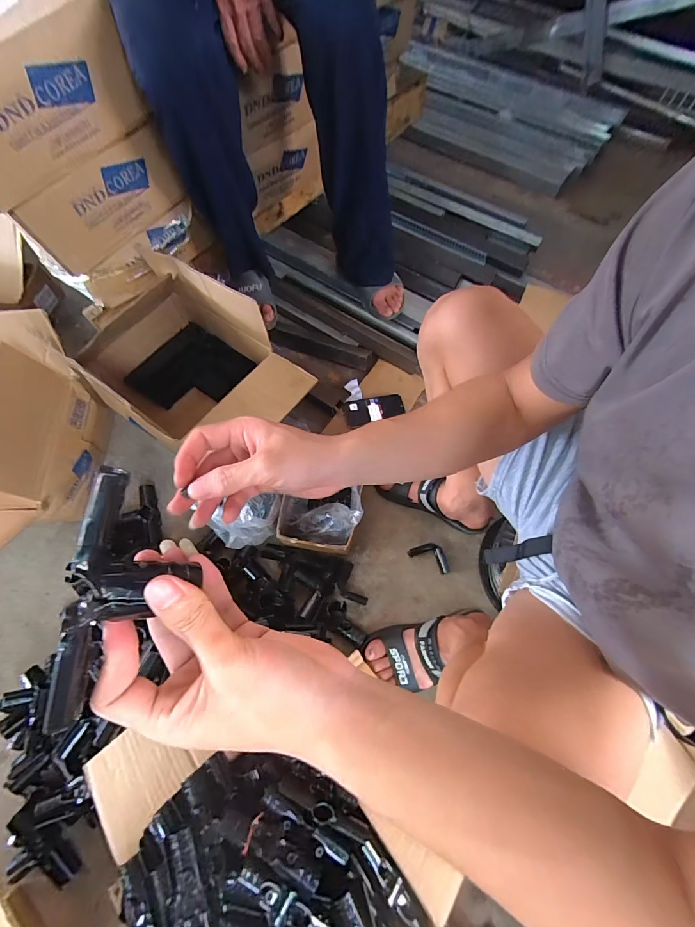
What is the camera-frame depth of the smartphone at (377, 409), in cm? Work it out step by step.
Edges: (344, 416), (402, 399)
Physical size parallel to the image plane ~ 14.5 cm
Size in pixels = sqrt((402 - 344)**2 + (416 - 399)**2) = 60 px
Focal length ~ 360 px
Distance = focal length * physical size / size in pixels = 360 * 14.5 / 60 = 87.0 cm
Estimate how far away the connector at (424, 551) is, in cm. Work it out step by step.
Edges: (409, 549), (449, 571)
Physical size parallel to the image plane ~ 9.4 cm
Size in pixels = sqrt((449 - 409)**2 + (571 - 549)**2) = 46 px
Distance = focal length * physical size / size in pixels = 360 * 9.4 / 46 = 73.6 cm
